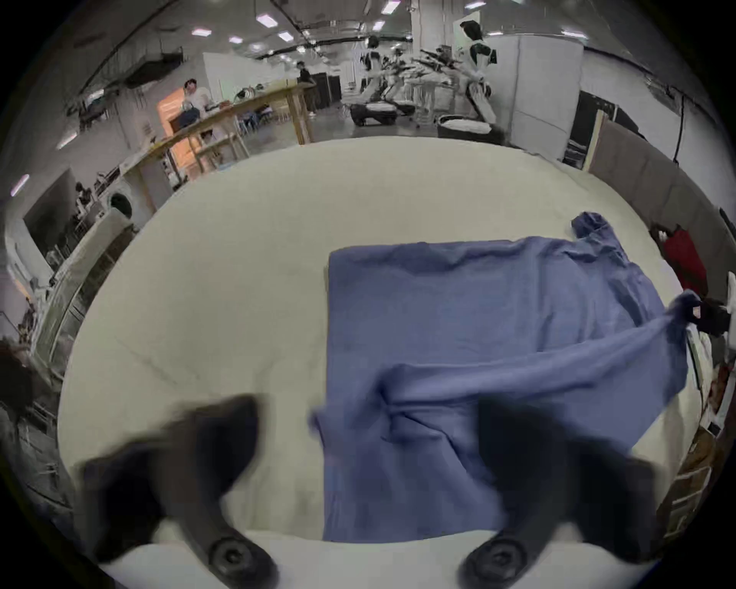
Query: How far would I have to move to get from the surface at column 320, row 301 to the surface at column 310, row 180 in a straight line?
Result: about 35.1 cm
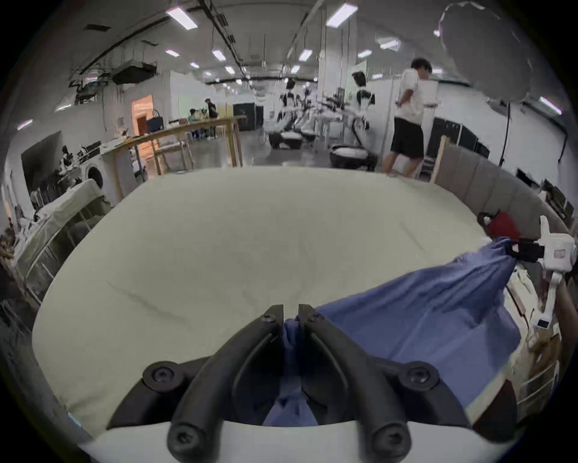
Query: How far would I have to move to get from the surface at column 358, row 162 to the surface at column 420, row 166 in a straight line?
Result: about 111.0 cm
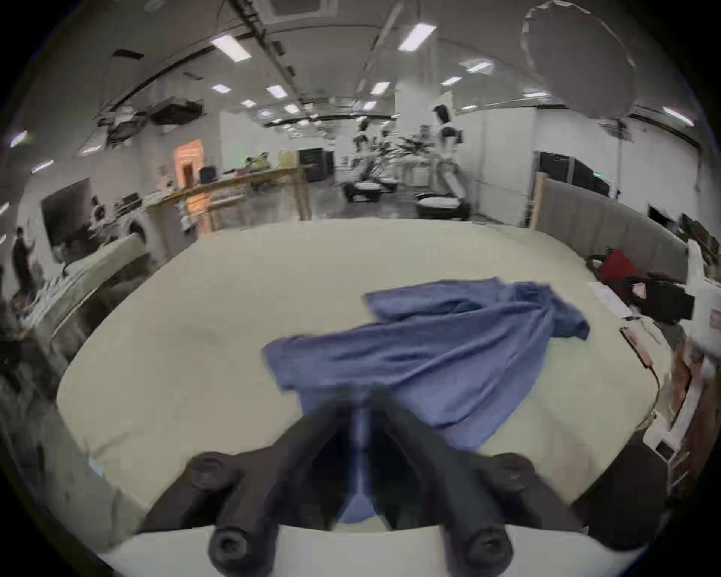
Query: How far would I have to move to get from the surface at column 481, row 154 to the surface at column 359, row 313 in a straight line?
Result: about 356.3 cm
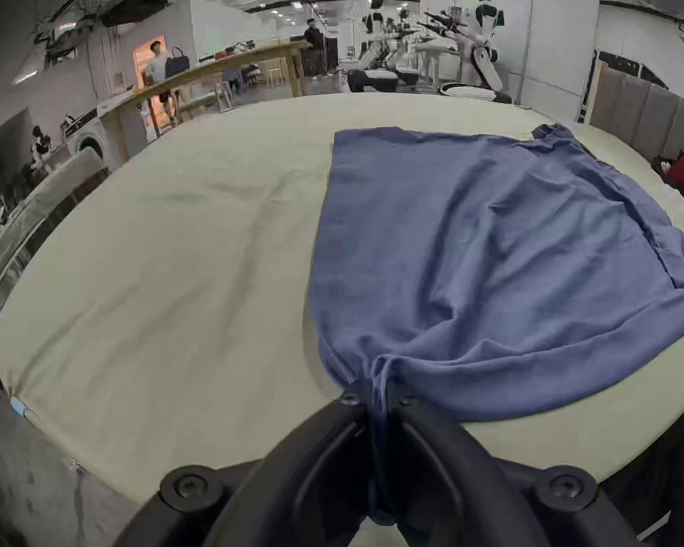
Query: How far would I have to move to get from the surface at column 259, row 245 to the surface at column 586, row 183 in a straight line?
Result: about 49.1 cm
